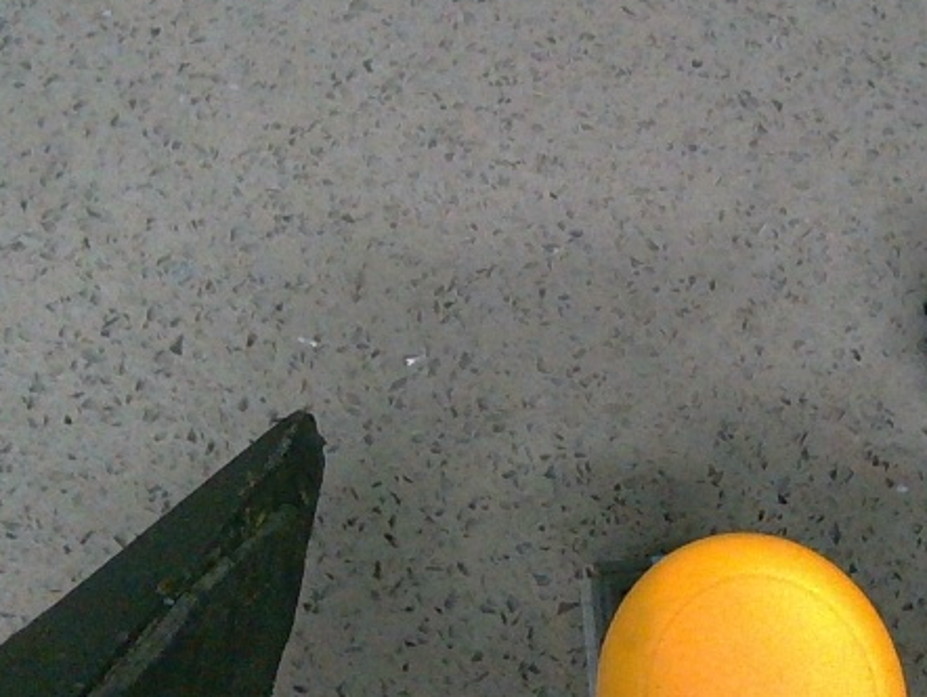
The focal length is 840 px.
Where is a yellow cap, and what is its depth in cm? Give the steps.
Position in the image: (751, 647)
Edges: (605, 636), (890, 636)
Span in pixels = 890 - 605 = 285 px
Real span ≈ 3.4 cm
Distance from the camera = focal length · real span / span in pixels = 840 · 3.4 / 285 = 10.0 cm
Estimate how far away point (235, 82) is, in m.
0.212
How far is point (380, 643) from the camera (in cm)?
16.2
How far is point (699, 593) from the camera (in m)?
0.097
